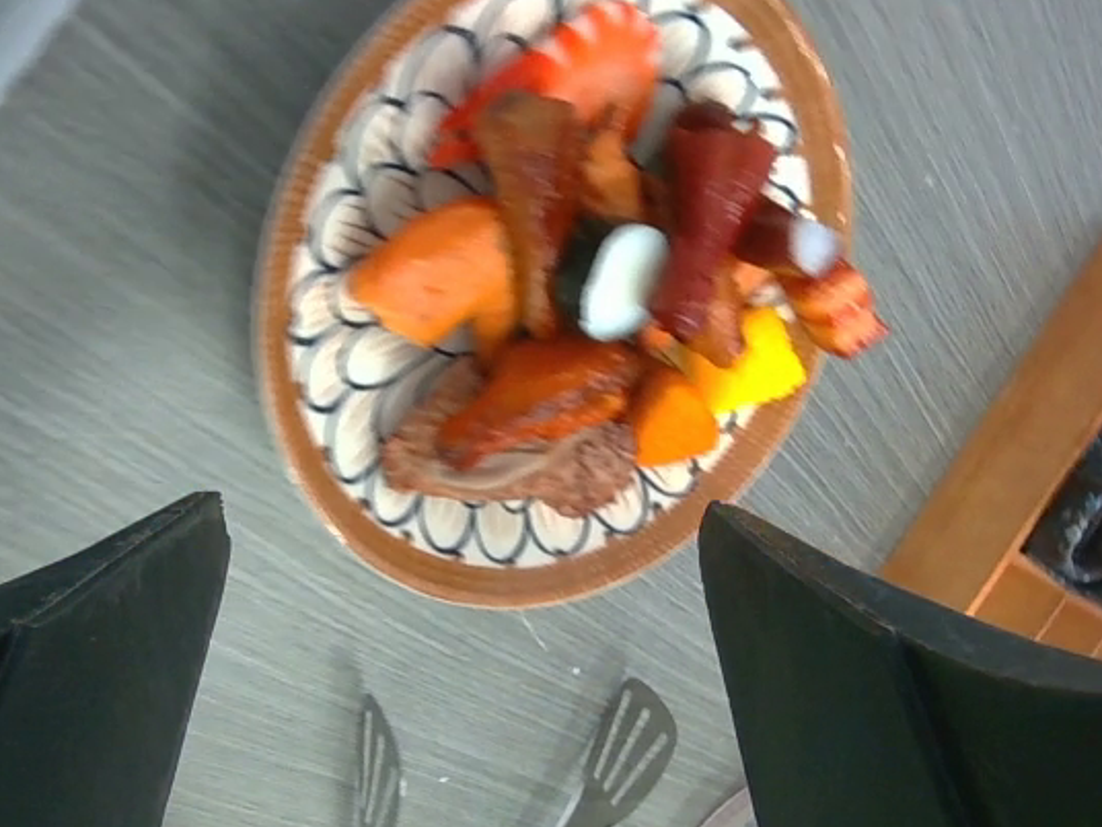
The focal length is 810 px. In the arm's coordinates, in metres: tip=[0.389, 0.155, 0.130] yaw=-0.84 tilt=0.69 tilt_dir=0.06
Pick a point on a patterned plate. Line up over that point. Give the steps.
Patterned plate: at (342, 381)
Where the gripper would land: (318, 380)
Offset right in the image ≈ 0.008 m
Offset up in the image ≈ -0.003 m
Image right, in the arm's axes = (cos(yaw), sin(yaw)) = (cos(-0.84), sin(-0.84)) = (0.667, -0.745)
Image up, in the arm's axes = (-sin(yaw), cos(yaw)) = (0.745, 0.667)
Move = offset right × image right + offset up × image up = 0.008 × (0.667, -0.745) + (-0.003) × (0.745, 0.667) = (0.003, -0.008) m
Goal = tip + move = (0.389, 0.155) + (0.003, -0.008) = (0.392, 0.147) m
Distance to move = √(0.003² + (-0.008)²) = 0.009 m
Lined up already (within 0.02 m)? 0.009 < 0.02, so yes
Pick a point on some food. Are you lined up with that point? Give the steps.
Food: at (599, 62)
Where the gripper would land: (318, 380)
Offset right in the image ≈ 0.082 m
Offset up in the image ≈ 0.084 m
Image right, in the arm's axes = (cos(yaw), sin(yaw)) = (cos(-0.84), sin(-0.84)) = (0.667, -0.745)
Image up, in the arm's axes = (-sin(yaw), cos(yaw)) = (0.745, 0.667)
Move = offset right × image right + offset up × image up = 0.082 × (0.667, -0.745) + 0.084 × (0.745, 0.667) = (0.117, -0.005) m
Goal = tip + move = (0.389, 0.155) + (0.117, -0.005) = (0.506, 0.150) m
Distance to move = √(0.117² + (-0.005)²) = 0.117 m
Lined up (within 0.02 m)? 0.117 ≥ 0.02, so no
